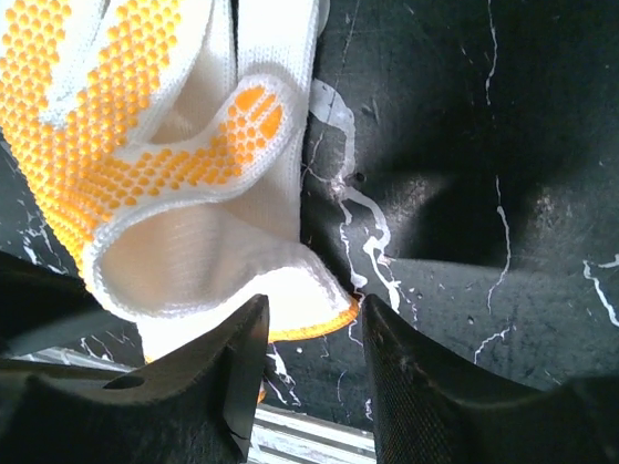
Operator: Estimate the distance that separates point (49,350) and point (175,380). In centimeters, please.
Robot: 32.9cm.
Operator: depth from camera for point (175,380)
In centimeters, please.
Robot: 7.3cm.
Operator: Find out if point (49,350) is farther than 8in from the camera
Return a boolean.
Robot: True
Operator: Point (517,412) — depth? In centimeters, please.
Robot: 3.9cm.
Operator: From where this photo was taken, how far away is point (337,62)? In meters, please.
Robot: 0.133m.
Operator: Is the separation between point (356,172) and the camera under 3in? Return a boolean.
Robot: False
